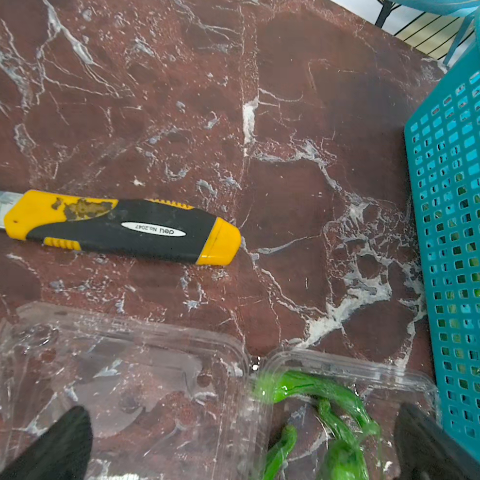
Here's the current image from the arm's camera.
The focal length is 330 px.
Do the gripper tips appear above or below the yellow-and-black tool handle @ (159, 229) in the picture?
Below
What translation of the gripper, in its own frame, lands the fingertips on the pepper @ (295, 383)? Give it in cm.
3.9 centimetres to the right, 10.8 centimetres down, 10.2 centimetres forward
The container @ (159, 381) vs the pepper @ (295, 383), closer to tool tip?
The container
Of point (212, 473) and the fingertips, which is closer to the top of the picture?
The fingertips
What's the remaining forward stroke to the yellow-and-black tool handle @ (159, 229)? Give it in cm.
11.8 centimetres
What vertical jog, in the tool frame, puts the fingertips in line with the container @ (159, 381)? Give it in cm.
8.0 centimetres down
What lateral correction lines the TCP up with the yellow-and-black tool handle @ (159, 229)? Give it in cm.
5.0 centimetres to the left
